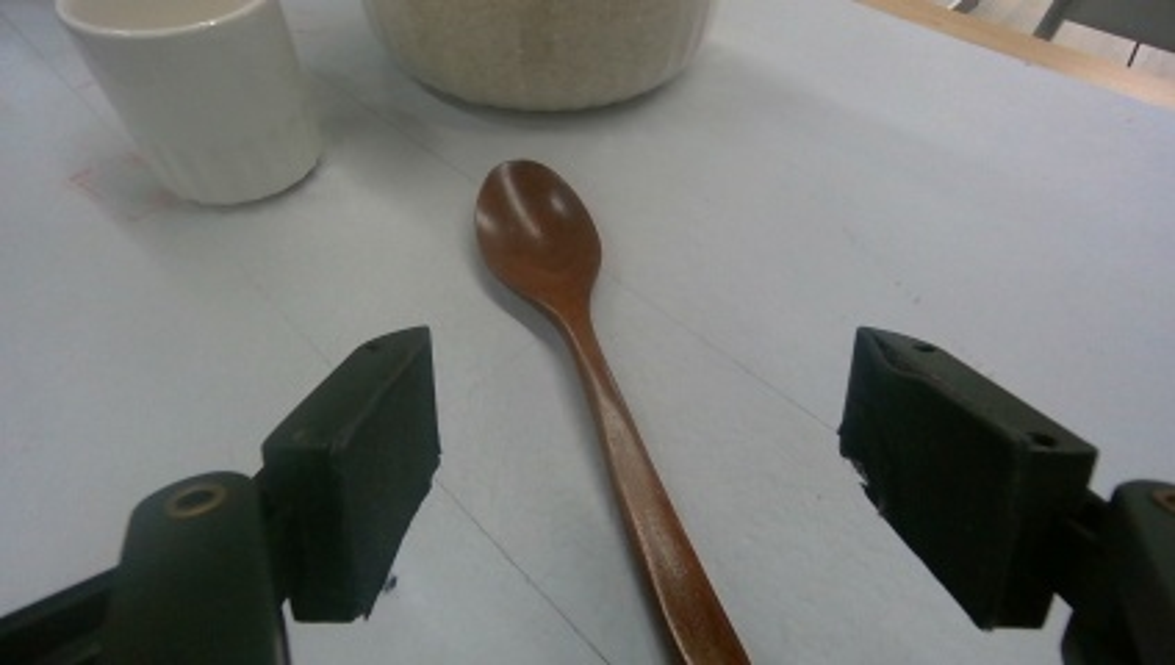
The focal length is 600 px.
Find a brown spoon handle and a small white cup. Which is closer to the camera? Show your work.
Brown spoon handle: at (699, 627), depth ~ 14.0 cm
Small white cup: at (189, 59), depth ~ 18.5 cm
Comparison: 14.0 < 18.5
Closer: brown spoon handle
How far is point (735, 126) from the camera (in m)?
0.280
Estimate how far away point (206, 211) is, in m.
0.229
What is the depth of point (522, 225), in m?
0.205
